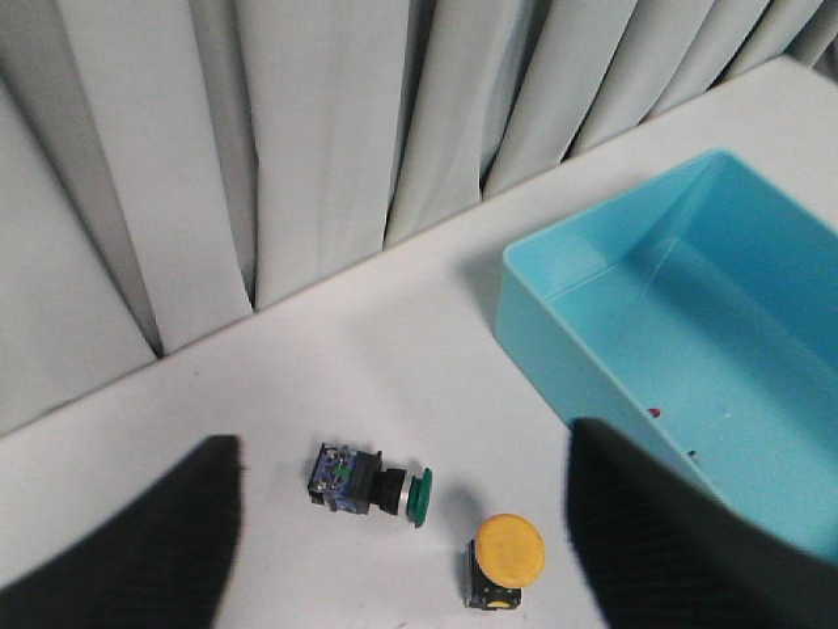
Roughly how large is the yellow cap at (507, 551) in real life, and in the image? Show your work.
Physical size ≈ 3.7 cm
Edge pixels: (475, 551), (544, 551)
Size in the image = 544 - 475 = 69 px
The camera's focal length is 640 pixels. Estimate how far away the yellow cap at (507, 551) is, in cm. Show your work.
Distance from the camera = focal length * physical size / size in the image = 640 * 3.7 / 69 = 34.3 cm
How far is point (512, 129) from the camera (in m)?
0.556
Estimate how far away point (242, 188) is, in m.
0.388
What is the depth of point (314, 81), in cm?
34.3
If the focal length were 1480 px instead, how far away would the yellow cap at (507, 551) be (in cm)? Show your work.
Distance from the camera = focal length * physical size / size in the image = 1480 * 3.7 / 69 = 79.4 cm
